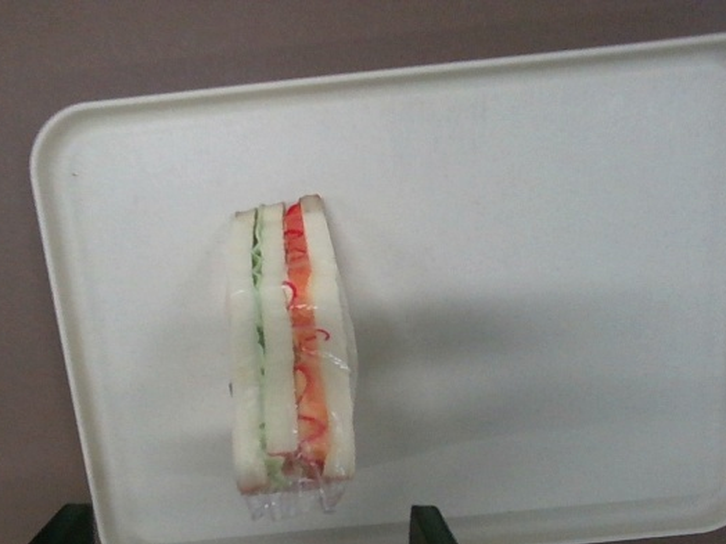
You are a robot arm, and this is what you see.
**Question:** How much space is there between your fingertips and the sandwich at [290, 352]? Use a full sentence.
**Answer:** The distance from the fingertips to the sandwich at [290, 352] is 6.9 centimetres.

**Question:** how much distance between gripper fingers and the tray at [570, 208]
Use a full sentence.
**Answer:** Right now, the tray at [570, 208] is 22.8 centimetres from the gripper tips.

